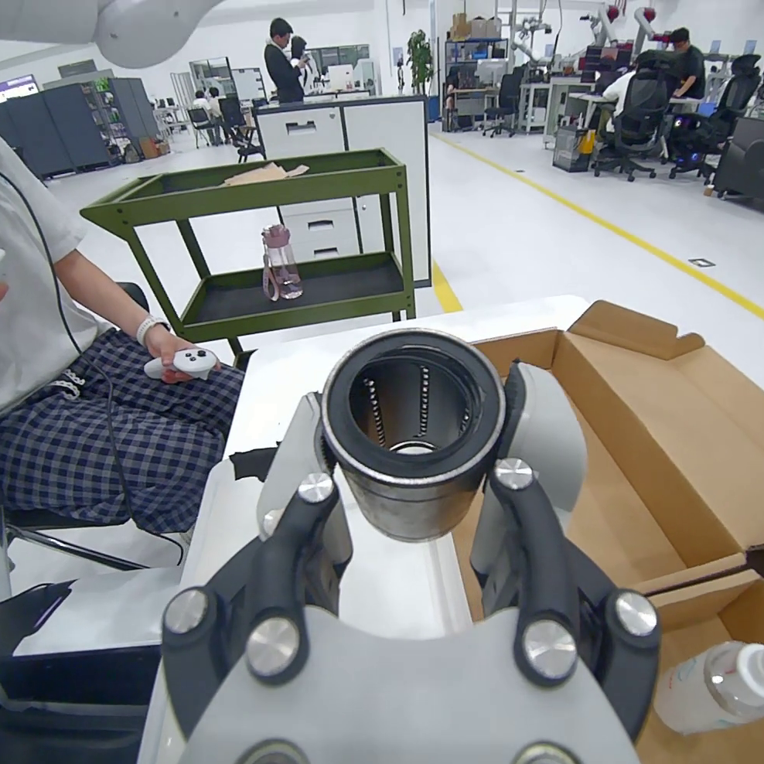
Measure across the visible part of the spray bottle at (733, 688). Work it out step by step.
True size ≈ 4.3 cm
Edges: (722, 643), (742, 724)
Apparent size = sqrt((742 - 722)^2 + (724 - 643)^2) = 83 px
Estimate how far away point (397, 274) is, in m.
1.205
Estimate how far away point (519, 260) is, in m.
2.216
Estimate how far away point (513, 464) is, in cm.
9.2
